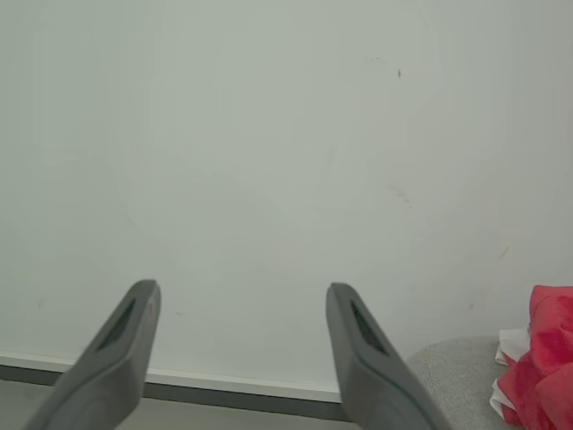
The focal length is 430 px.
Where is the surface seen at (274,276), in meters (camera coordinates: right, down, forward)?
(-0.021, 0.102, 0.687)

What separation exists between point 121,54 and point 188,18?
11.1cm

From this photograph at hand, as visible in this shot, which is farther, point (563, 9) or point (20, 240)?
point (20, 240)

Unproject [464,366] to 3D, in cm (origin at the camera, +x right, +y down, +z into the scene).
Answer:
(16.9, 14.4, 40.0)

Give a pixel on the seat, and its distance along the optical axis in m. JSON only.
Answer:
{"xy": [474, 424], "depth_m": 0.330}

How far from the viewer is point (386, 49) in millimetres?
585

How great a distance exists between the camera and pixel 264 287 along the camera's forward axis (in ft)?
2.276

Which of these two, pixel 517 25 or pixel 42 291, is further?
pixel 42 291

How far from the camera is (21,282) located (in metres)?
0.733

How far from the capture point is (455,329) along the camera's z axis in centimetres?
68.2

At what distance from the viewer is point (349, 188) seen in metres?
0.637

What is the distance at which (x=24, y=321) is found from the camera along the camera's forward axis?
75.7 cm

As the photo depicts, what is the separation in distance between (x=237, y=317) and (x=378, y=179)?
326 millimetres

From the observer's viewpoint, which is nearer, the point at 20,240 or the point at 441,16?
the point at 441,16

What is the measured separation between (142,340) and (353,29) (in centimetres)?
57.3

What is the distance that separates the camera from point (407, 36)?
1.899ft

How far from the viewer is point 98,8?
1.968ft

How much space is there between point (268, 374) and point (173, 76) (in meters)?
0.521
